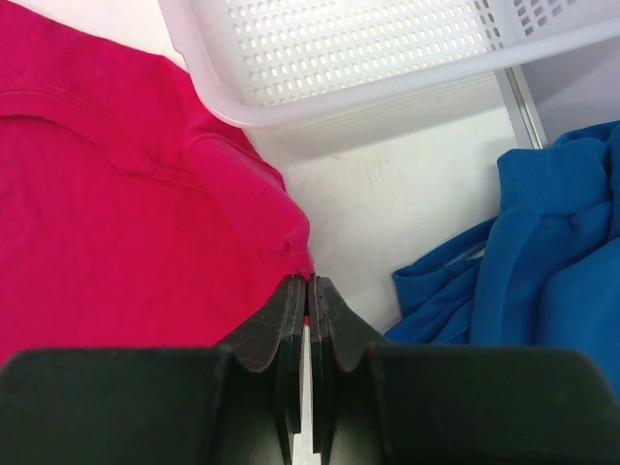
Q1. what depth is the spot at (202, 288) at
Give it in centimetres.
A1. 34.1 centimetres

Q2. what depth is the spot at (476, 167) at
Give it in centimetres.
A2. 35.8 centimetres

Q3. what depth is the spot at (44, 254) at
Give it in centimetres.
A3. 32.1 centimetres

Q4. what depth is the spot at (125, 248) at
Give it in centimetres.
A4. 33.3 centimetres

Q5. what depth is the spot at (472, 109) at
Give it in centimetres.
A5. 36.5 centimetres

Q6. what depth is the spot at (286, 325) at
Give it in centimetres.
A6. 9.2 centimetres

